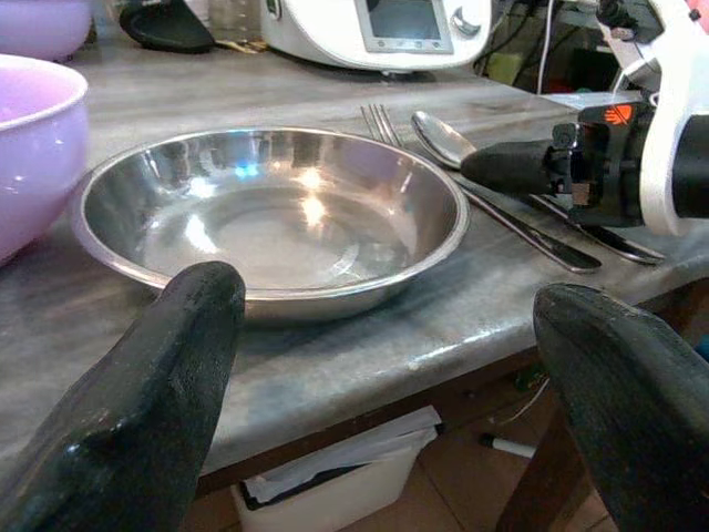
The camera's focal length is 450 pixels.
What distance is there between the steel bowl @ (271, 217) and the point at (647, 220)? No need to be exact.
0.17m
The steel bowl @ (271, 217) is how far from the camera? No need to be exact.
0.23m
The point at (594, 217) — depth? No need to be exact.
0.22m
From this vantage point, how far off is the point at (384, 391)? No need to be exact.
0.15m
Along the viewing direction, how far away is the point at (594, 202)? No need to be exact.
0.22m
